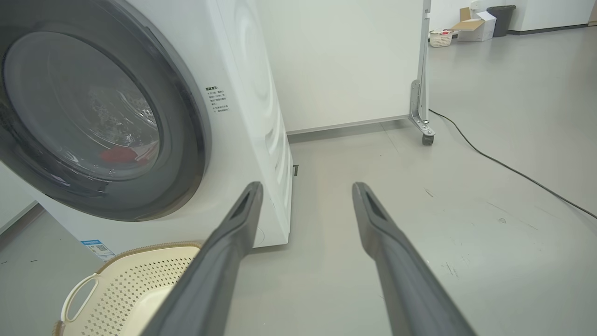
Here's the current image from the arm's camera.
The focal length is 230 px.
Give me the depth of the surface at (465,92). roughly 129.6 cm
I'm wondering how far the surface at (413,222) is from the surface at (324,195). roughly 29.0 cm
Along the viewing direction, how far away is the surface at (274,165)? roughly 56.5 cm
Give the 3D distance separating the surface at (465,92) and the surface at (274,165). roughly 134.4 cm
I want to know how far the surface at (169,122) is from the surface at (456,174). roughly 85.5 cm
